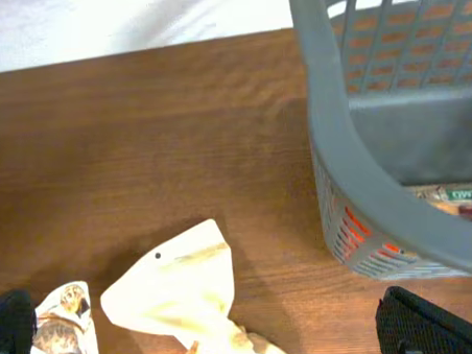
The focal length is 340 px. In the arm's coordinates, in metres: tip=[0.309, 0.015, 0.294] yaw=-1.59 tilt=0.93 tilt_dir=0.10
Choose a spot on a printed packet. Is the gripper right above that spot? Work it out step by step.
Printed packet: at (64, 324)
Going straight down, the gripper lands at: (257, 343)
Gap right in the image ≈ -0.203 m
Gap up in the image ≈ 0.017 m
Image right, in the arm's axes = (cos(yaw), sin(yaw)) = (cos(-1.59), sin(-1.59)) = (-0.019, -1.000)
Image up, in the arm's axes = (-sin(yaw), cos(yaw)) = (1.000, -0.019)
Move = gap right · image right + gap up · image up = -0.203 · (-0.019, -1.000) + 0.017 · (1.000, -0.019) = (0.021, 0.203) m
New position = tip + move = (0.309, 0.015) + (0.021, 0.203) = (0.330, 0.218) m
Length of the move = √(0.021² + 0.203²) = 0.204 m
Lined up (within 0.02 m)? 0.204 ≥ 0.02, so no
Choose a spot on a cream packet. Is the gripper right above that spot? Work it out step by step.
Cream packet: at (183, 293)
Going straight down, the gripper lands at: (257, 343)
Gap right in the image ≈ -0.077 m
Gap up in the image ≈ 0.050 m
Image right, in the arm's axes = (cos(yaw), sin(yaw)) = (cos(-1.59), sin(-1.59)) = (-0.019, -1.000)
Image up, in the arm's axes = (-sin(yaw), cos(yaw)) = (1.000, -0.019)
Move = gap right · image right + gap up · image up = -0.077 · (-0.019, -1.000) + 0.050 · (1.000, -0.019) = (0.051, 0.076) m
New position = tip + move = (0.309, 0.015) + (0.051, 0.076) = (0.360, 0.091) m
Length of the move = √(0.051² + 0.076²) = 0.092 m
Lined up (within 0.02 m)? 0.092 ≥ 0.02, so no
